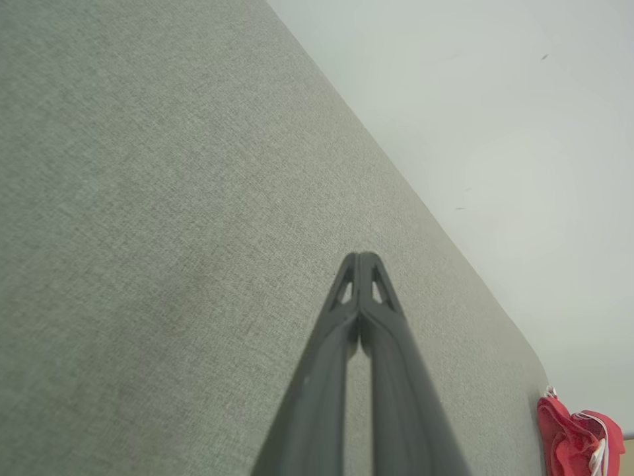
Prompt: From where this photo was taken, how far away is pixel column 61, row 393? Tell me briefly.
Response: The range from the camera to pixel column 61, row 393 is 12.1 centimeters.

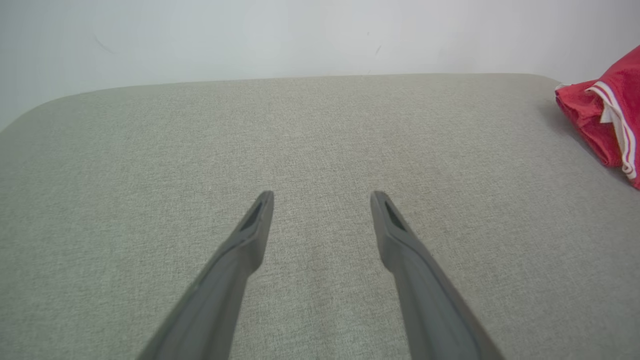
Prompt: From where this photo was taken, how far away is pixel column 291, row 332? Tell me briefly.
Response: The range from the camera to pixel column 291, row 332 is 15.4 centimeters.

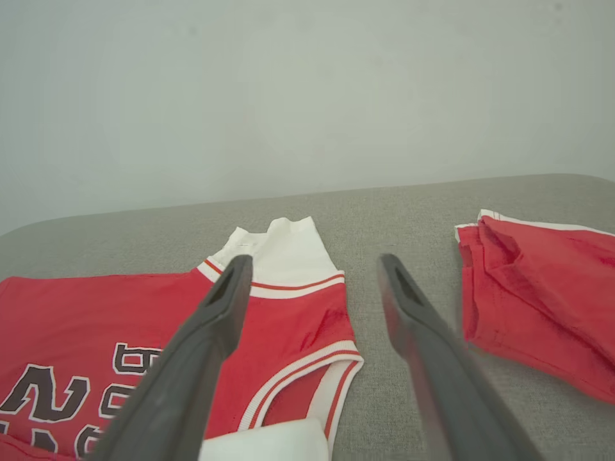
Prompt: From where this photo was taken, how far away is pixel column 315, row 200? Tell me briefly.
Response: The range from the camera to pixel column 315, row 200 is 44.3 centimeters.

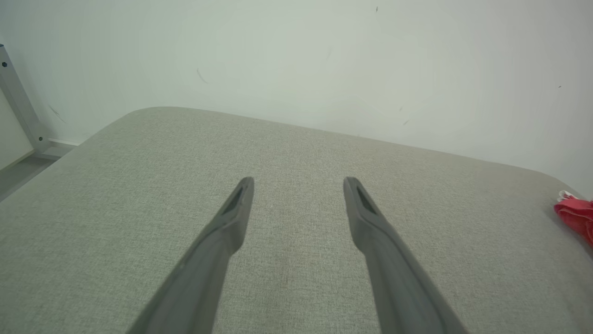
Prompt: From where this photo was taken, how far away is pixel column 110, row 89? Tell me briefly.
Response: The range from the camera to pixel column 110, row 89 is 60.0 centimeters.

